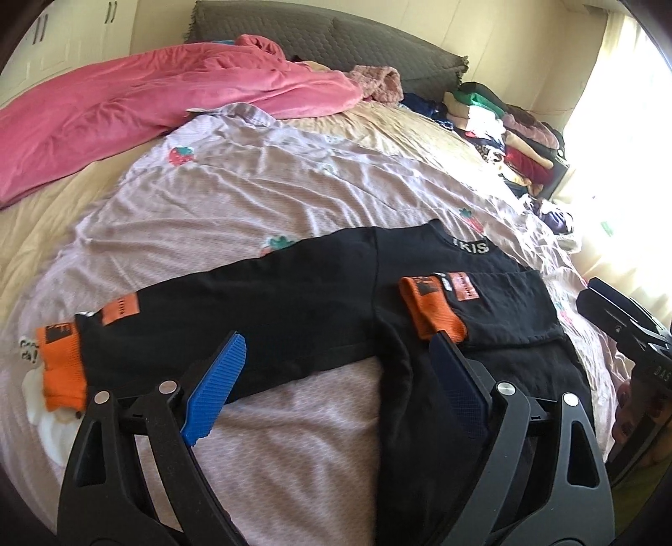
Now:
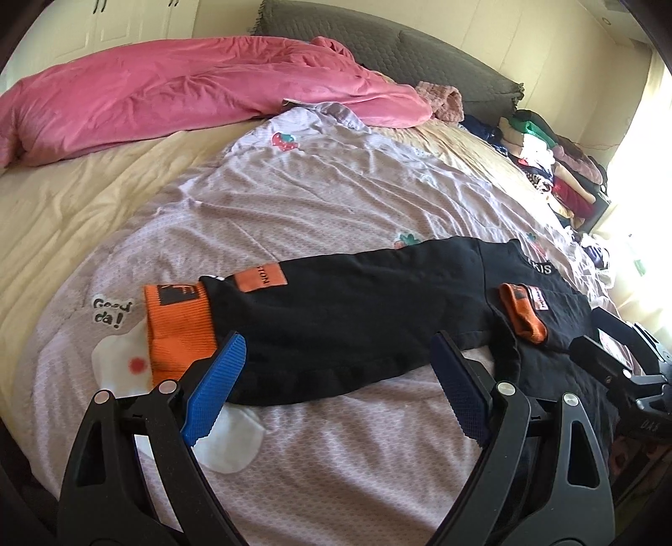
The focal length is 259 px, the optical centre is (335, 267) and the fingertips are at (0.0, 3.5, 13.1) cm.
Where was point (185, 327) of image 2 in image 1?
[63, 360]
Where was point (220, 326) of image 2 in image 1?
[84, 357]
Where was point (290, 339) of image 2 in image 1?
[131, 367]
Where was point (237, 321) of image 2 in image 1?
[94, 353]
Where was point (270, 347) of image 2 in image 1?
[117, 375]
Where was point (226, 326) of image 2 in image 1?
[87, 357]
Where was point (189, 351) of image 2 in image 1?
[66, 380]
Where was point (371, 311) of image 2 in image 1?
[209, 334]
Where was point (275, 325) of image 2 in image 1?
[120, 355]
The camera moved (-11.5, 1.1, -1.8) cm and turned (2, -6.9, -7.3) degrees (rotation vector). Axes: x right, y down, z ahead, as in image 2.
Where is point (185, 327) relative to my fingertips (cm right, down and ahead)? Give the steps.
In image 1: (63, 360)
Lens distortion: too large to triangulate
Depth by eye ≈ 15.2 cm
Right of the camera ≈ -10.2 cm
Down from the camera ≈ 4.1 cm
From the fingertips = (right, down, depth) - fingertips = (-10.2, 4.1, 15.2) - (0.0, 3.5, 13.1) = (-10.2, 0.6, 2.1) cm
Is that point where the fingertips would close? no
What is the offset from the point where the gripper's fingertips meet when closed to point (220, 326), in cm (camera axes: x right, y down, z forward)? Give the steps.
In image 1: (84, 357)
Lens distortion: too large to triangulate
Depth by eye ≈ 16.2 cm
Right of the camera ≈ -7.9 cm
Down from the camera ≈ 4.0 cm
From the fingertips = (right, down, depth) - fingertips = (-7.9, 4.0, 16.2) - (0.0, 3.5, 13.1) = (-7.9, 0.5, 3.1) cm
Is that point where the fingertips would close? no
